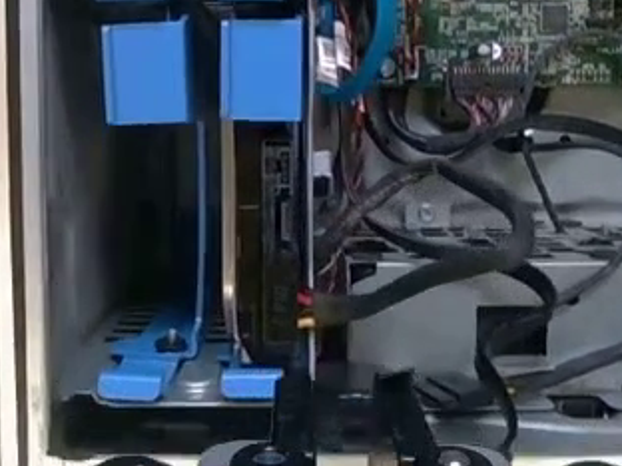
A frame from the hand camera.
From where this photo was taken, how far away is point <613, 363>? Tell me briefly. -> Maybe 26.4 cm.
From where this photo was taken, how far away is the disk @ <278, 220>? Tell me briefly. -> Maybe 21.2 cm.
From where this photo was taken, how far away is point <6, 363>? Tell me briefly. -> Maybe 36.8 cm.
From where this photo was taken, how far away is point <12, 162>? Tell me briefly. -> Maybe 19.4 cm.
